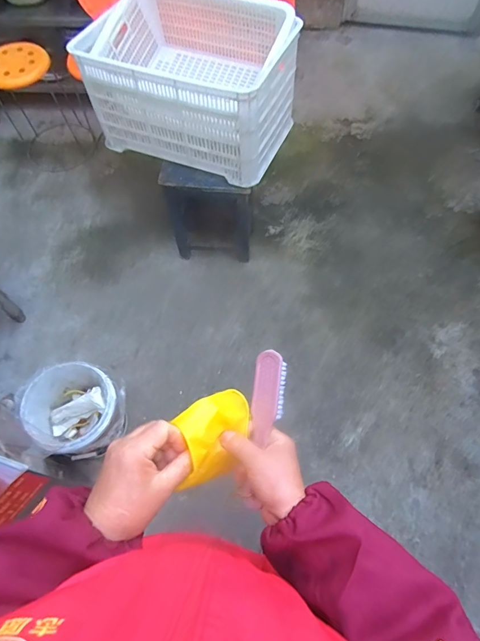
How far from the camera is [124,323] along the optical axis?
61.59 inches

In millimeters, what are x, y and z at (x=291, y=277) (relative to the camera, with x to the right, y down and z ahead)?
(211, -174, 1603)

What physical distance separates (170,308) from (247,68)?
2.884ft

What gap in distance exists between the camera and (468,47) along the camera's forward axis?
86.44 inches

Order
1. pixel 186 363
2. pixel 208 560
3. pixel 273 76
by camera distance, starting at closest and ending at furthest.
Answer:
pixel 208 560, pixel 273 76, pixel 186 363

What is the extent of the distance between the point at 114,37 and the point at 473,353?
1.62 metres

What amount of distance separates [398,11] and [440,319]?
1.84 metres

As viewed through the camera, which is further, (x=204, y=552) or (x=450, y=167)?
(x=450, y=167)

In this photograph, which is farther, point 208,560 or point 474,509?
point 474,509

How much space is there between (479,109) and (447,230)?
79.1 centimetres

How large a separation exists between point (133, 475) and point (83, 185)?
72.97 inches

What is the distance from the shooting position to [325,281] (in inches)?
63.19

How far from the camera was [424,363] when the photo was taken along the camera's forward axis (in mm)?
1430

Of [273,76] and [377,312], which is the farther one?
[377,312]

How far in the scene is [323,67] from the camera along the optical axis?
2.15m

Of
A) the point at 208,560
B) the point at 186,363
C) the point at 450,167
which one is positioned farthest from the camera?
the point at 450,167

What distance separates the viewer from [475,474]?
4.085ft

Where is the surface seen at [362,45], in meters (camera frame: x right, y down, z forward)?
(0.685, -1.523, 2.234)

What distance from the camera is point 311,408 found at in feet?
4.57

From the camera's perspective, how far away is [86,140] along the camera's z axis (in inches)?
77.35

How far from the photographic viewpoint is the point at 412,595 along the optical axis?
1.000ft

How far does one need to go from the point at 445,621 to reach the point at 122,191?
1895 mm

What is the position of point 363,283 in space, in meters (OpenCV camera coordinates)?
(0.506, -0.147, 1.593)
